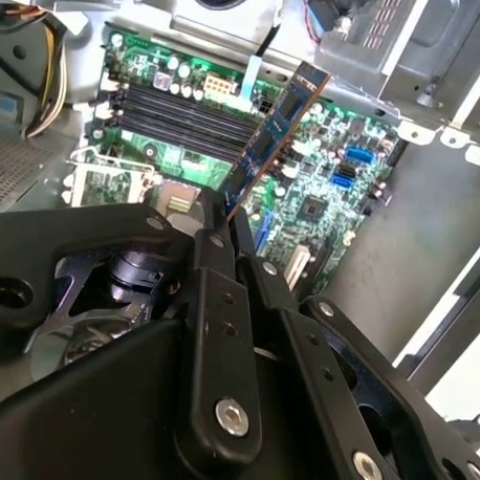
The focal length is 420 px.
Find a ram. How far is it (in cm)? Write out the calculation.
Position in the image: (274, 135)
Edges: (226, 200), (317, 68)
Size in the image = sqrt((317 - 226)**2 + (200 - 68)**2) = 160 px
Real size ~ 5.6 cm
Distance from the camera = focal length * real size / size in the image = 420 * 5.6 / 160 = 14.7 cm
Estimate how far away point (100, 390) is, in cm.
6.5
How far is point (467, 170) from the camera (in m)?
0.260
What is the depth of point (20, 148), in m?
0.297
